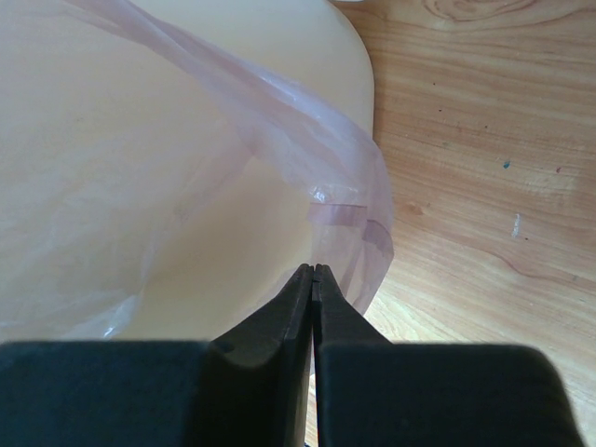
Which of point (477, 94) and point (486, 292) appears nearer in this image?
point (477, 94)

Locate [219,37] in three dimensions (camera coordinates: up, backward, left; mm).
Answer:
(87, -190, 37)

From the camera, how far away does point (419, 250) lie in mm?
215

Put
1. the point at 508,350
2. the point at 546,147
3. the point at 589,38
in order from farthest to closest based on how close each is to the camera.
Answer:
1. the point at 546,147
2. the point at 589,38
3. the point at 508,350

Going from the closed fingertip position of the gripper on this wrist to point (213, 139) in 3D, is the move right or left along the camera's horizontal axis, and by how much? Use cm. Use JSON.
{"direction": "left", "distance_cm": 5.0}

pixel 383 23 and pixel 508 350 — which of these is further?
pixel 383 23

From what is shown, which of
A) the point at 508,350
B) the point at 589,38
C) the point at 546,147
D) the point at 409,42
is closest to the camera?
the point at 508,350

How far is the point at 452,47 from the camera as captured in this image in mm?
168

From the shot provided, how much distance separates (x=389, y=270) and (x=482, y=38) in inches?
5.13

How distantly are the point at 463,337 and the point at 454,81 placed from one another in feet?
0.446

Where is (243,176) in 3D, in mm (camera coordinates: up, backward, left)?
(25, -218, 29)

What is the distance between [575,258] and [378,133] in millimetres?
109

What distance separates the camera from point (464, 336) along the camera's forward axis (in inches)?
8.45

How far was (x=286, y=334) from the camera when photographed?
0.272 feet

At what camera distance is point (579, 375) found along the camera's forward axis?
0.179 meters

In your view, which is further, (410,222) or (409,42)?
(410,222)

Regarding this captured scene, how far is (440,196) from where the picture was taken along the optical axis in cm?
19.6

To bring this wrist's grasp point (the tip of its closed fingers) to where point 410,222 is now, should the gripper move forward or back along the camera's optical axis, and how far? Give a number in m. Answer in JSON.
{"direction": "forward", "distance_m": 0.064}

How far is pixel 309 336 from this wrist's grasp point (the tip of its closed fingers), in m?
0.068

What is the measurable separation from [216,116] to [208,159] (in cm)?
2.3

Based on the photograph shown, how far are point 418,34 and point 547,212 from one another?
9.8 cm

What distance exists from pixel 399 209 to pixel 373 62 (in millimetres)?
77

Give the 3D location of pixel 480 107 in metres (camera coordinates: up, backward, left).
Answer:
(0.051, -0.169, -0.080)

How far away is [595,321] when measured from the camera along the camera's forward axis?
166mm

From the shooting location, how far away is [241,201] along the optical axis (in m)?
0.222

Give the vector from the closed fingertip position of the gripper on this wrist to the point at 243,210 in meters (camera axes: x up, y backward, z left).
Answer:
(0.026, -0.074, 0.036)

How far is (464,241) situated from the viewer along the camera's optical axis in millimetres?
196
